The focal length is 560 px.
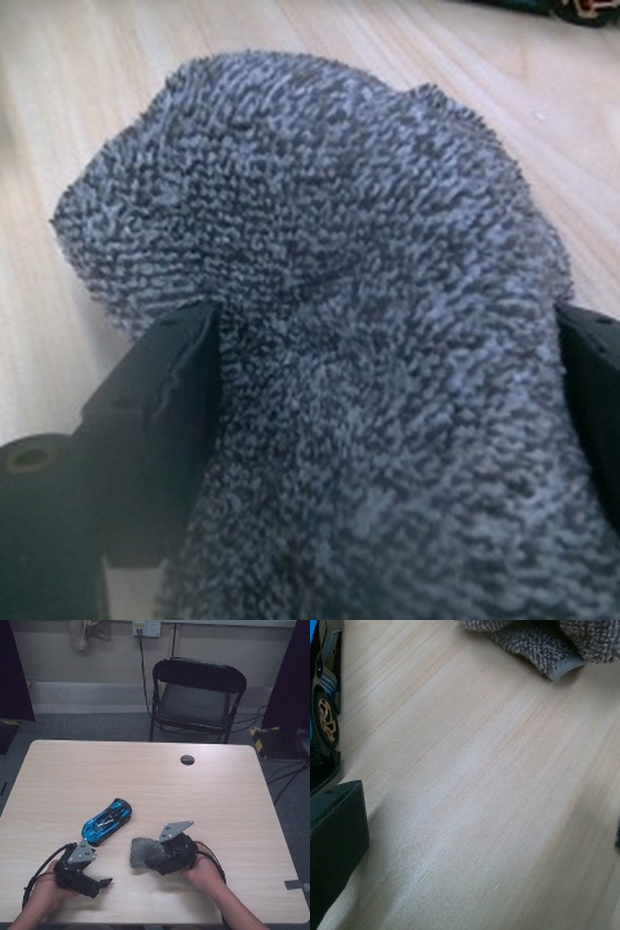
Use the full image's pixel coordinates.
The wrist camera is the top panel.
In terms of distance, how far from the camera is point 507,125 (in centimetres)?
14.4

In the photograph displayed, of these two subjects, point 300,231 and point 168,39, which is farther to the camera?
point 168,39

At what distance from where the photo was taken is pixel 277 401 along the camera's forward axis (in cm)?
8.5

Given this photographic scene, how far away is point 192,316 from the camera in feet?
0.296

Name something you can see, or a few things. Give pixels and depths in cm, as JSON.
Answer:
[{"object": "cloth", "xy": [353, 388], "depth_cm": 7.9}]

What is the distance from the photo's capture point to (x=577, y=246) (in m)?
0.126

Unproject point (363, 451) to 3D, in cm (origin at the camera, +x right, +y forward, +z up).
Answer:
(0.7, 7.3, -1.8)

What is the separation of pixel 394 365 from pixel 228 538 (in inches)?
1.34

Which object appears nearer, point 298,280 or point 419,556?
point 419,556

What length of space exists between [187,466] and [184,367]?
14 mm

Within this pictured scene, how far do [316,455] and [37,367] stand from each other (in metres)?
0.076

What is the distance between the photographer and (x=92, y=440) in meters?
0.065

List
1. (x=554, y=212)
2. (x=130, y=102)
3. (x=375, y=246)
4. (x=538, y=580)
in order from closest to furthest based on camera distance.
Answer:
(x=538, y=580) → (x=375, y=246) → (x=554, y=212) → (x=130, y=102)

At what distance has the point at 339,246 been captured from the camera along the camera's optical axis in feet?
0.282

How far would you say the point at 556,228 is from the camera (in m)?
0.129

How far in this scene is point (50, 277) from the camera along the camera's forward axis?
0.134m

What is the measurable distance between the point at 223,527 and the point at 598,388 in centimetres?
5.6

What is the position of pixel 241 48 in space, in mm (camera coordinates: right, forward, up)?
(-20, 164, 77)
